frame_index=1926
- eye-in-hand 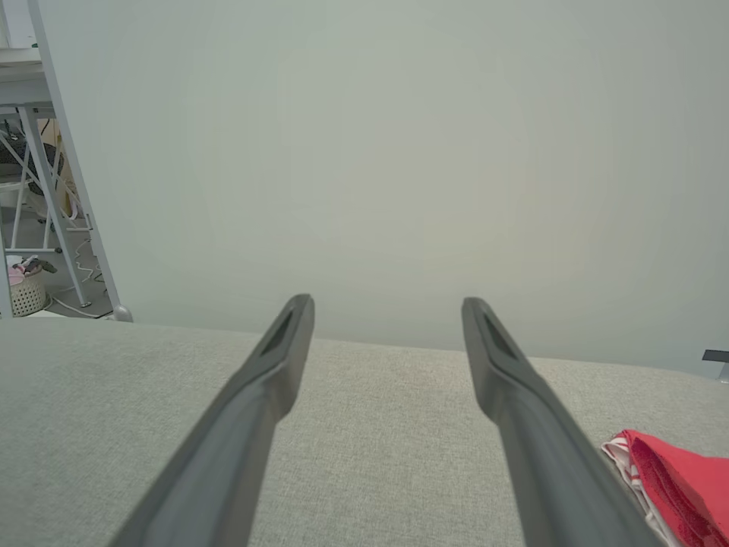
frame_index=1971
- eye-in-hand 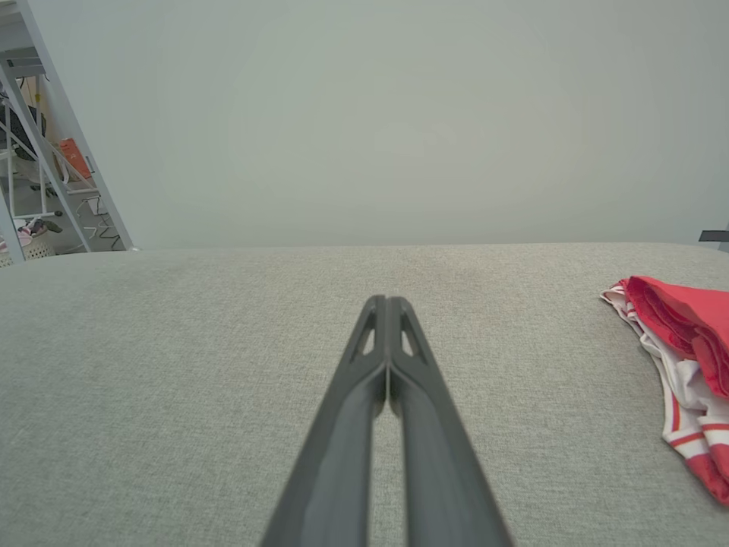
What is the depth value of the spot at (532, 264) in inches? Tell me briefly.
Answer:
About 16.3 inches.
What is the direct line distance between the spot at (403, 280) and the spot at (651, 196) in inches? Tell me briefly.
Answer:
About 18.8 inches apart.
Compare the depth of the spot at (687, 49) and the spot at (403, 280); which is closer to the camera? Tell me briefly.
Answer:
The spot at (403, 280).
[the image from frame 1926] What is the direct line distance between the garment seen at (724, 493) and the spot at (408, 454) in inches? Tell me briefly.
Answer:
Somewhere around 8.2 inches.
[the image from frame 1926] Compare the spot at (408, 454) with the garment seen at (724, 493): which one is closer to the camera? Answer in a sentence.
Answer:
The garment seen at (724, 493) is in front.
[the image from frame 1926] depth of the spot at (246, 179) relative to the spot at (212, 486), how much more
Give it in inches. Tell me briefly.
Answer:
23.5 inches, approximately.
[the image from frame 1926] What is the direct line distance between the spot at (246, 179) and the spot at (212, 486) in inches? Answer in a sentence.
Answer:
I get 25.8 inches.
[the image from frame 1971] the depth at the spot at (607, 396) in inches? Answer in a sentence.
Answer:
It's about 9.6 inches away.
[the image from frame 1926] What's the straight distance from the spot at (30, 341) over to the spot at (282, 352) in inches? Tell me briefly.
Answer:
Somewhere around 23.4 inches.
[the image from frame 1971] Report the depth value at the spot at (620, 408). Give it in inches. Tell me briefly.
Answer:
Around 9.3 inches.
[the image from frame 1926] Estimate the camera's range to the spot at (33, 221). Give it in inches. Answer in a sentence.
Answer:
Its depth is about 103.4 inches.
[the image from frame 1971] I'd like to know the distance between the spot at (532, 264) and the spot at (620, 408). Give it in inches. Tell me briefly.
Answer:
Approximately 8.1 inches.
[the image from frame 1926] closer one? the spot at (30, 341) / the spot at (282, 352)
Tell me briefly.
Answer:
the spot at (282, 352)
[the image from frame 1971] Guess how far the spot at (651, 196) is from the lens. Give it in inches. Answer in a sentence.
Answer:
It's 22.9 inches away.
